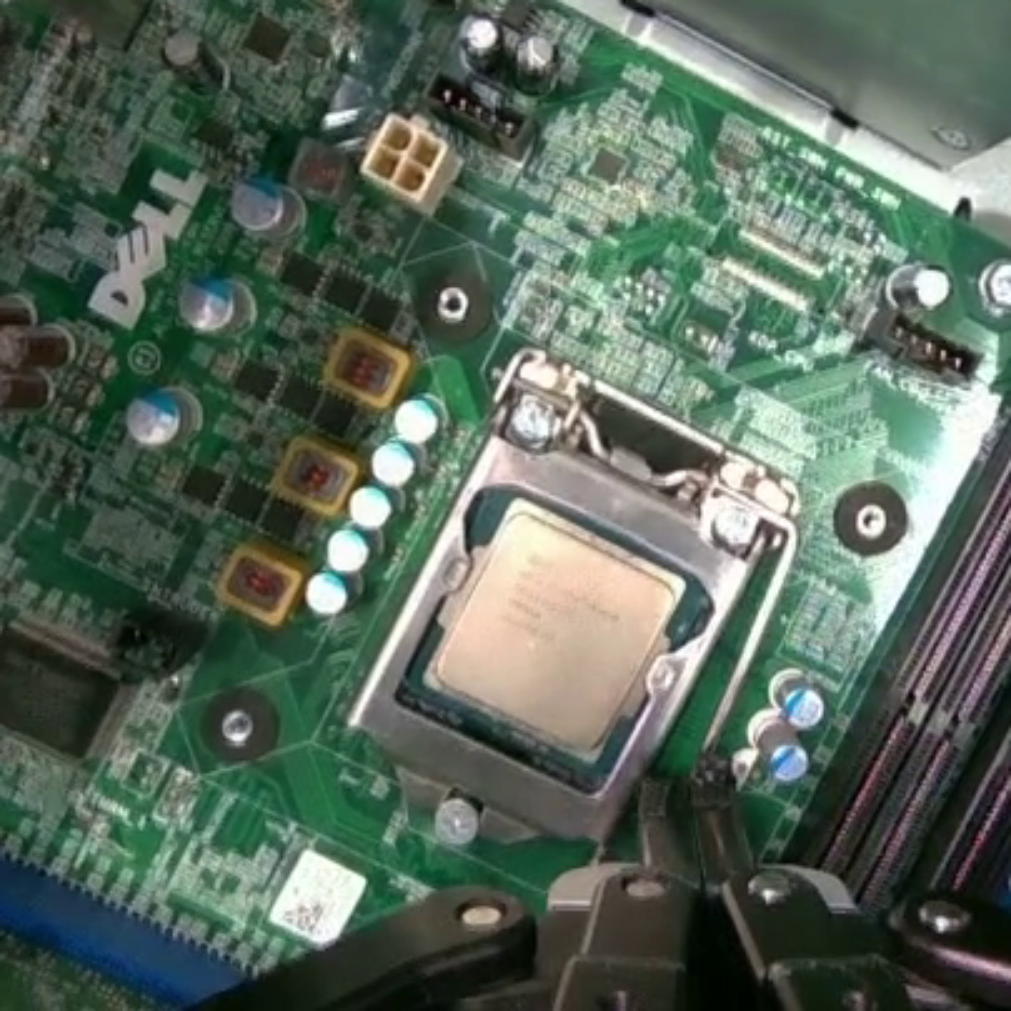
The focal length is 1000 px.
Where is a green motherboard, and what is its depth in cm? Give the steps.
Position in the image: (661, 241)
Opposite edges: (126, 906), (592, 23)
Size in pixels = sqrt((592 - 126)^2 + (906 - 23)^2) = 998 px
True size ≈ 15.8 cm
Depth = focal length * true size / size in pixels = 1000 * 15.8 / 998 = 15.8 cm
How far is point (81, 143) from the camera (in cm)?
15.2
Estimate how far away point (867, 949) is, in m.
0.095
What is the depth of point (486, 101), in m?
0.150
